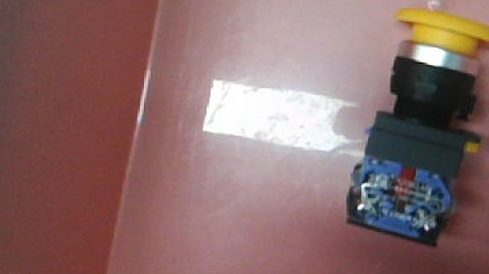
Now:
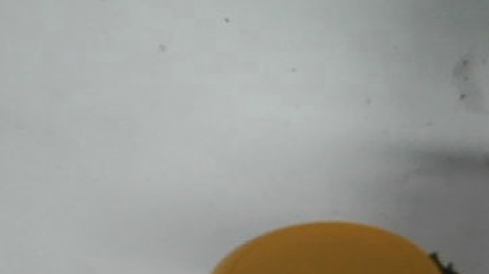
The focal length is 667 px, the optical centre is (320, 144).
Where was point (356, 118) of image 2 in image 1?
out of view
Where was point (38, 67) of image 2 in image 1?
out of view
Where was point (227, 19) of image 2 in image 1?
out of view
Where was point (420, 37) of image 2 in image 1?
out of view
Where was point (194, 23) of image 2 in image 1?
out of view
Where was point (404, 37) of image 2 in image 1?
out of view
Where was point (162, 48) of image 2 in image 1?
out of view
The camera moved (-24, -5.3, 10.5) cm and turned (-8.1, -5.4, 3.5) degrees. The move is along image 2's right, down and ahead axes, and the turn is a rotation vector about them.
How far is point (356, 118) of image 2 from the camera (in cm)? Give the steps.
Match in image 1: out of view, so can't triangulate
Estimated depth ≈ 19.7 cm
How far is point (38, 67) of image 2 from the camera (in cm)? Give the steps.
Match in image 1: out of view, so can't triangulate
Estimated depth ≈ 21.2 cm
